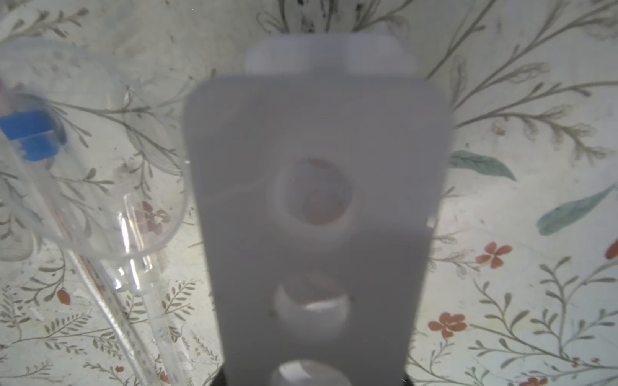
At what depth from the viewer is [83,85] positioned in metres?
0.100

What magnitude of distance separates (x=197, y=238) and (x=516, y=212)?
14.8cm

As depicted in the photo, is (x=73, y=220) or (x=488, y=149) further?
(x=73, y=220)

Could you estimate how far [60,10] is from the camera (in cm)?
9.1

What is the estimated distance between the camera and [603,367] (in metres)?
0.149

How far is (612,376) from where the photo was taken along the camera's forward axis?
151 millimetres

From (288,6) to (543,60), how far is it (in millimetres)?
91

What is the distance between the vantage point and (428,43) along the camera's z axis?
8.9 centimetres

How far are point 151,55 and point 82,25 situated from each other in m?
0.024

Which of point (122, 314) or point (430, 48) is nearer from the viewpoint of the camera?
point (430, 48)

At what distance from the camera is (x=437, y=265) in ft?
0.413

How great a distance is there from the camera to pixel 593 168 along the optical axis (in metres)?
0.103

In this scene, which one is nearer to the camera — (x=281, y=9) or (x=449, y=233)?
(x=281, y=9)

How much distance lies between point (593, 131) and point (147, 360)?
0.255 metres

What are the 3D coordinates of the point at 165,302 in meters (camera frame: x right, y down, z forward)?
(-0.080, 0.057, 0.145)

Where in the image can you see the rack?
(316, 127)

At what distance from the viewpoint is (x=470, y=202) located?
11.2 cm

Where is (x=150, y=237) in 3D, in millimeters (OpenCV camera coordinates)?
(-78, 21, 128)
